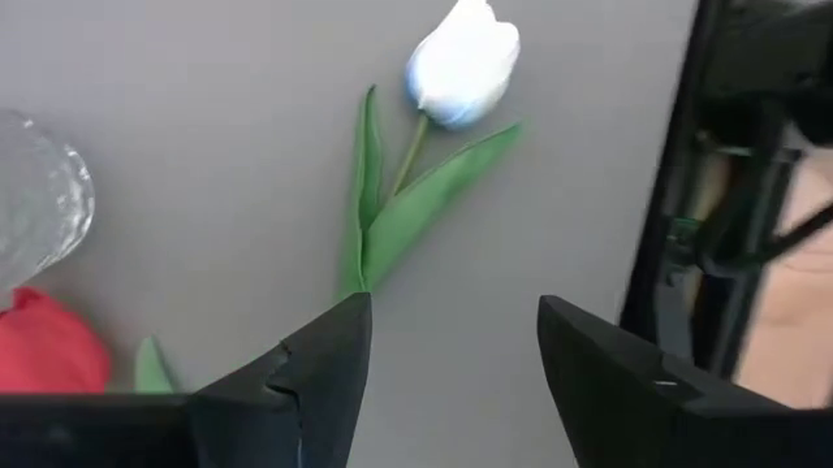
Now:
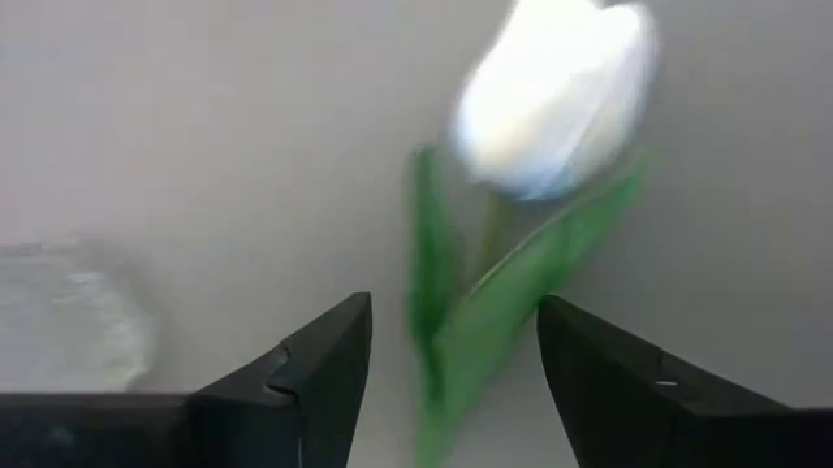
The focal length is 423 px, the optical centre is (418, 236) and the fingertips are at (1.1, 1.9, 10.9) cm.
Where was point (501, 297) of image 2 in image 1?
[424, 197]
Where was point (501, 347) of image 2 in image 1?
[414, 234]
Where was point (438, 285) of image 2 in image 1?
[371, 185]
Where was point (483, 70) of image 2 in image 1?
[429, 43]
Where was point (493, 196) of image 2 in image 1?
[426, 118]
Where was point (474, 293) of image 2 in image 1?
[404, 193]
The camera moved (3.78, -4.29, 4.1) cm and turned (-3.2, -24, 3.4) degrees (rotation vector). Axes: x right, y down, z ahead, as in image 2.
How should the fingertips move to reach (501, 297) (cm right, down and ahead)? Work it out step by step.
Match in image 1: (424, 197)
Lens distortion: small
With the camera's turn undone = (424, 197) rotated by (3.2, 24, -3.4) degrees = (611, 161)
Shift in y = 161 - 297 = -136 px
Pixels from centre = 161 - 236 = -75 px
Depth = (focal length · move down - pixels from centre · move ahead) / shift = (423 · (-4.29) - (-75) · 4.1) / (-136) = (-1814.67 - (-307.5)) / (-136) = -1507.17 / (-136) = 11.1 cm
Right of the camera = (x - centre x) · depth / focal length = (501 - 418) · 11.1 / 423 = 2.2 cm
Down from the camera = (y - centre y) · depth / focal length = (297 - 236) · 11.1 / 423 = 1.6 cm
Offset = (right, down, depth) - fingertips = (2.2, 1.6, 11.1) - (1.1, 1.9, 10.9) = (1.1, -0.3, 0.2) cm
Between the fingers? yes
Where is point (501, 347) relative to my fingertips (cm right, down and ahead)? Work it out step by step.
Match in image 1: (414, 234)
Lens distortion: small
With the camera's turn undone = (414, 234) rotated by (3.2, 24, -3.4) degrees = (601, 203)
Shift in y = 203 - 347 = -144 px
Pixels from centre = 203 - 236 = -33 px
Depth = (focal length · move down - pixels from centre · move ahead) / shift = (423 · (-4.29) - (-33) · 4.1) / (-144) = (-1814.67 - (-135.3)) / (-144) = -1679.37 / (-144) = 11.7 cm
Right of the camera = (x - centre x) · depth / focal length = (501 - 418) · 11.7 / 423 = 2.3 cm
Down from the camera = (y - centre y) · depth / focal length = (347 - 236) · 11.7 / 423 = 3.1 cm
Offset = (right, down, depth) - fingertips = (2.3, 3.1, 11.7) - (1.1, 1.9, 10.9) = (1.2, 1.2, 0.8) cm
Between the fingers? maybe
